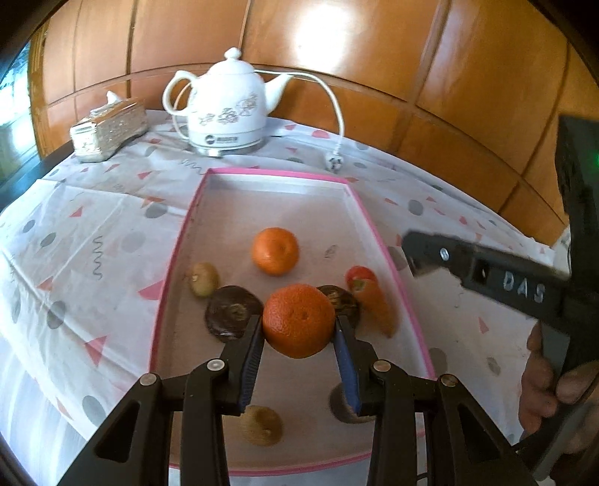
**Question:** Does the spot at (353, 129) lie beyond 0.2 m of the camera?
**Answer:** yep

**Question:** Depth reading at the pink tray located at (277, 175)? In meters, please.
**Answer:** The pink tray located at (277, 175) is at a depth of 0.277 m.

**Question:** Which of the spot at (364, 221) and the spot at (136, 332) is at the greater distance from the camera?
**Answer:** Between the spot at (364, 221) and the spot at (136, 332), the more distant from the lens is the spot at (364, 221).

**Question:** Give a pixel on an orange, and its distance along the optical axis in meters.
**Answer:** (298, 320), 0.104 m

